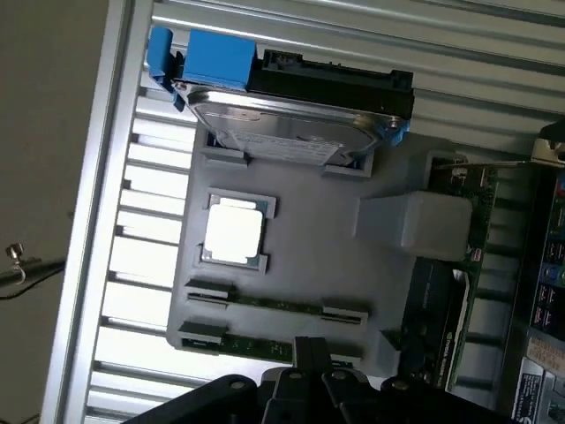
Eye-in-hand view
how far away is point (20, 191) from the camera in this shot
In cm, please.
Approximately 113.9 cm.
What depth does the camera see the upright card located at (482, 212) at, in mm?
It's roughly 216 mm from the lens.
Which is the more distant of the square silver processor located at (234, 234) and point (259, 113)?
I think the square silver processor located at (234, 234).
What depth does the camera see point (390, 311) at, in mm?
Estimated at 292 mm.
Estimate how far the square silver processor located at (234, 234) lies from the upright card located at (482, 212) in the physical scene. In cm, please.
Around 17.5 cm.
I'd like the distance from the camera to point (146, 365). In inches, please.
11.7 in, roughly.
